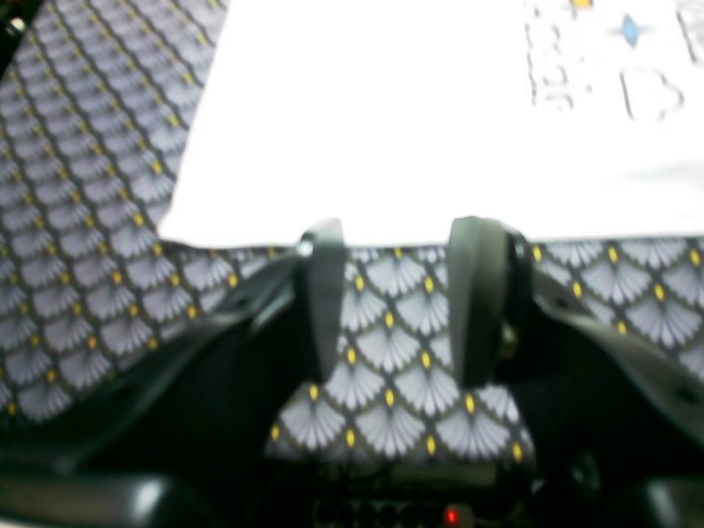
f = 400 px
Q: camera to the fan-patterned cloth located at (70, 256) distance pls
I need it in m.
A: Depth: 0.283 m.
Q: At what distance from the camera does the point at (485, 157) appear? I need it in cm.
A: 23.6 cm, roughly.
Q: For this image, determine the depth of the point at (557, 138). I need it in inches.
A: 9.0 in or so.
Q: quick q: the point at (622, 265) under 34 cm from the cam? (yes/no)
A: Yes
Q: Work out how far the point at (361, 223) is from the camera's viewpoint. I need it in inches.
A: Roughly 9.5 in.
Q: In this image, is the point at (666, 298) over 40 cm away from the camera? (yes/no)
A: No
